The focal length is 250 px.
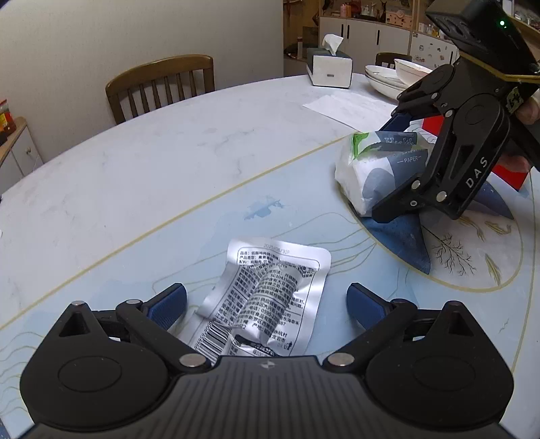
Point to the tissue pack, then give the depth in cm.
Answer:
(378, 162), 18.6 cm

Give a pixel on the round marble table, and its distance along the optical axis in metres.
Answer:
(169, 142), 0.312 metres

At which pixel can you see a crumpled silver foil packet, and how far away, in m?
[267,294], 0.140 m

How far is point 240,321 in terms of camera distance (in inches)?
4.98

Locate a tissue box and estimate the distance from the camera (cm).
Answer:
(331,66), 45.0 cm

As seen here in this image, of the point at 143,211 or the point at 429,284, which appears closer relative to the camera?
the point at 429,284

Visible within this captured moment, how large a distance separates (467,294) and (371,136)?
0.151m

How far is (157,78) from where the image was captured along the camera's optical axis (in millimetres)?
839

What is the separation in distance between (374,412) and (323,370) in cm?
1.8

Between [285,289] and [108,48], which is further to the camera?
[108,48]

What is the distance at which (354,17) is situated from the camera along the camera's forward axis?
1760mm

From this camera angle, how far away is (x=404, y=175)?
0.185 meters

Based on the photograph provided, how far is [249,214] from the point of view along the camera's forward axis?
212mm

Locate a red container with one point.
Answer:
(510,176)

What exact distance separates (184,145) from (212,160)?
6.3 centimetres

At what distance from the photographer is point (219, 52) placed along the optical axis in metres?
0.964

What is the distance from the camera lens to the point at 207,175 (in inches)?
9.98

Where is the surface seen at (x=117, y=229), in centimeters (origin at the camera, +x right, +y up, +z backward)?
(-13.7, -0.4, -20.3)

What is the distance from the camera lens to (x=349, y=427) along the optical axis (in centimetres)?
3.6

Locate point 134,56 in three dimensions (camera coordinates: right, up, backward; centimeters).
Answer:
(-53.2, 66.9, -73.7)

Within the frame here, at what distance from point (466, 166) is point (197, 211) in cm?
20.4

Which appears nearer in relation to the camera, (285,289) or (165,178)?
(285,289)
